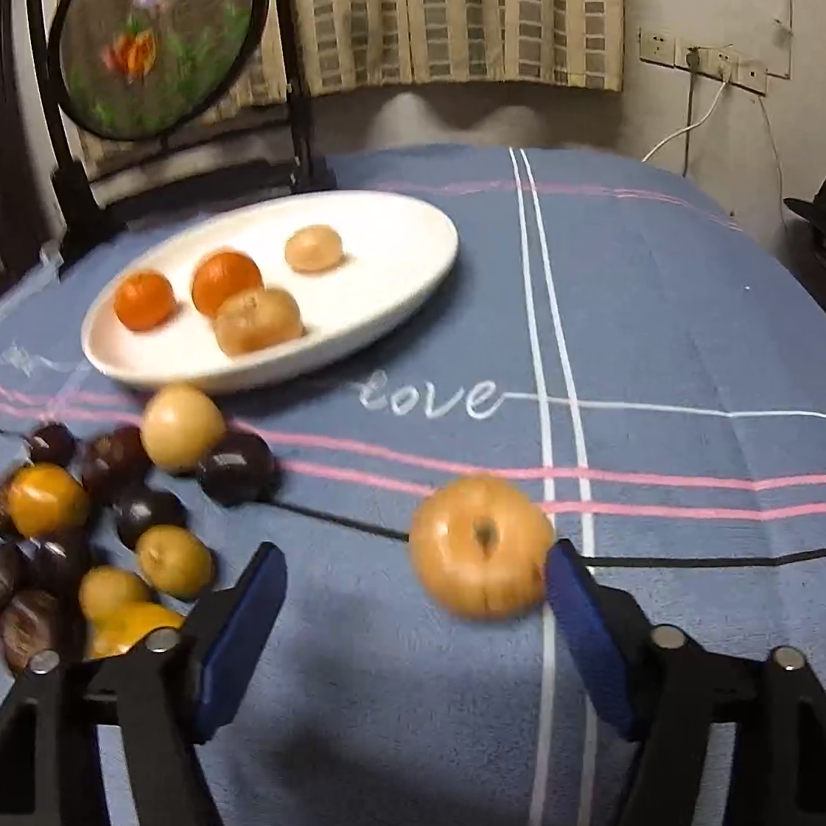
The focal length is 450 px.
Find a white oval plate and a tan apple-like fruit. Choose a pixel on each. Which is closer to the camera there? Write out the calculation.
White oval plate: pixel (396, 240), depth ≈ 30.4 cm
Tan apple-like fruit: pixel (479, 540), depth ≈ 12.0 cm
Compare the depths: 12.0 < 30.4
Closer: tan apple-like fruit
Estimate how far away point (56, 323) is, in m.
0.317
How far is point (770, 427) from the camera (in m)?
0.161
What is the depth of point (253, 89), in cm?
72.3
